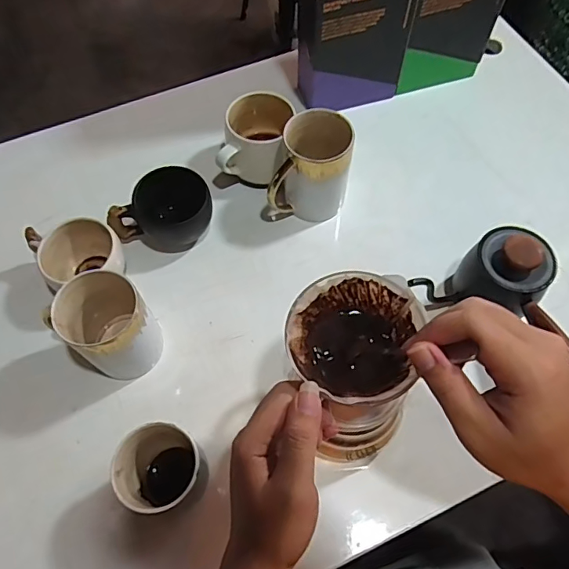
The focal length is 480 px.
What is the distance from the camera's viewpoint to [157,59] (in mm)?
1912

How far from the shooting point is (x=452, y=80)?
66.6 centimetres

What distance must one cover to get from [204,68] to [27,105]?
0.685 m

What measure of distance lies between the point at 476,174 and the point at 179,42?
1715 mm

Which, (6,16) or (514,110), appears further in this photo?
(6,16)

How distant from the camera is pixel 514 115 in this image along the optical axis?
62.4 centimetres

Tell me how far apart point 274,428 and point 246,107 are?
1.255 ft

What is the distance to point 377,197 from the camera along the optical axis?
1.884 ft

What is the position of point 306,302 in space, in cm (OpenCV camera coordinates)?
(1.6, 1.3, 33.9)

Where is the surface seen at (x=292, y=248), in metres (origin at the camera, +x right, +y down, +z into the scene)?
(0.009, -0.041, 0.547)

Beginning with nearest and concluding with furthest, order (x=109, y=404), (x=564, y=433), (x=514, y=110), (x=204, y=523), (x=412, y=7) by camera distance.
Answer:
(x=564, y=433)
(x=204, y=523)
(x=109, y=404)
(x=412, y=7)
(x=514, y=110)

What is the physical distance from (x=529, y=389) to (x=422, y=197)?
14.80 inches

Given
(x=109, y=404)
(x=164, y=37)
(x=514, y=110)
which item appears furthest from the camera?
(x=164, y=37)

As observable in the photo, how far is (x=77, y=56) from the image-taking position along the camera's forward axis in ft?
6.701

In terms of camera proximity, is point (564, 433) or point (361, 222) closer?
point (564, 433)

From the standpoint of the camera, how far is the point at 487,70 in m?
0.662

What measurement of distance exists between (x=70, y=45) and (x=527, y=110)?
2.102 meters

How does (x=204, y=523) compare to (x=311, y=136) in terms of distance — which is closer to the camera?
(x=204, y=523)

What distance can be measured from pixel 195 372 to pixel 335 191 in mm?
235

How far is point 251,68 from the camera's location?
67.2cm

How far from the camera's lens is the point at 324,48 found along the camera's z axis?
545 mm

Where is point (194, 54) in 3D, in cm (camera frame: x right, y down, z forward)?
(-35.1, -90.0, 189.5)

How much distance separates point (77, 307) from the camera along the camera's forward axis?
17.43 inches
